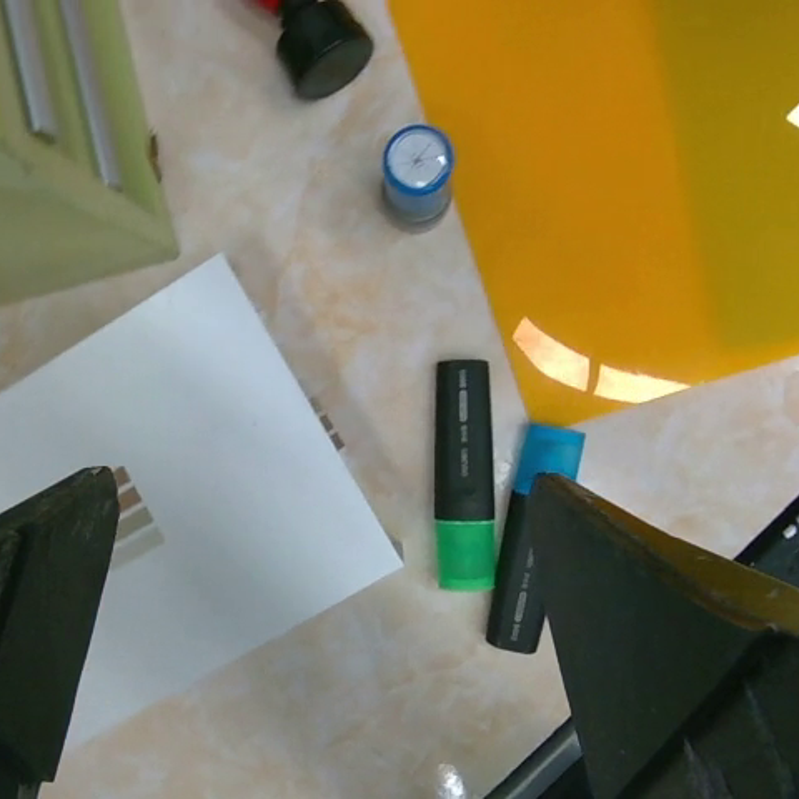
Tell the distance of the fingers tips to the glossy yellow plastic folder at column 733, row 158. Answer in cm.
28.3 centimeters.
